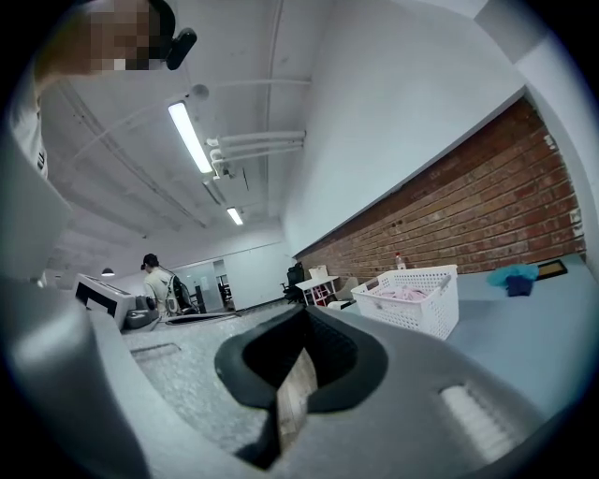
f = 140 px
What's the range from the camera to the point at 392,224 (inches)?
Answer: 40.8 inches
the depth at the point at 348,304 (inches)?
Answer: 49.9 inches
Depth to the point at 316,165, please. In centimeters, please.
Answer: 171.7 centimeters
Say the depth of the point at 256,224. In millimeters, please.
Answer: 4904 millimeters
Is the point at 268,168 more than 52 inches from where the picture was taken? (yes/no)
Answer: yes
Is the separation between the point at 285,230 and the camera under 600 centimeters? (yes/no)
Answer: yes
